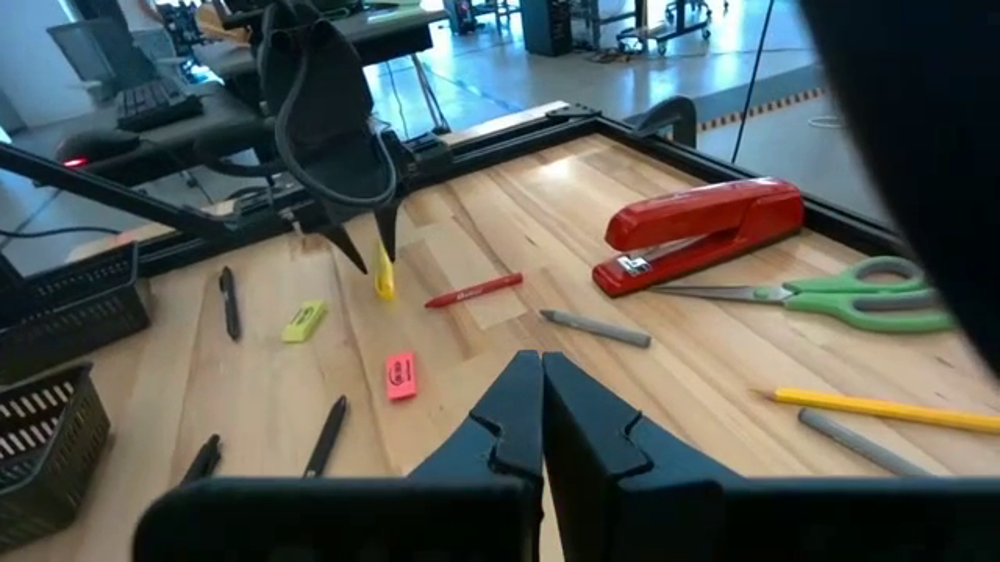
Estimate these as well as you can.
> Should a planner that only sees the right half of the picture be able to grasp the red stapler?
yes
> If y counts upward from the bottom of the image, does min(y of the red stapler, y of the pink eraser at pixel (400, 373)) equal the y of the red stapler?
no
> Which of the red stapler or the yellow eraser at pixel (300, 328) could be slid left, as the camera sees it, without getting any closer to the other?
the yellow eraser
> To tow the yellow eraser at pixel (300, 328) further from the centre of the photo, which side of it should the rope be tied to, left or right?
left
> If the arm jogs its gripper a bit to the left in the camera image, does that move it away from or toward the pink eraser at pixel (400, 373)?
toward
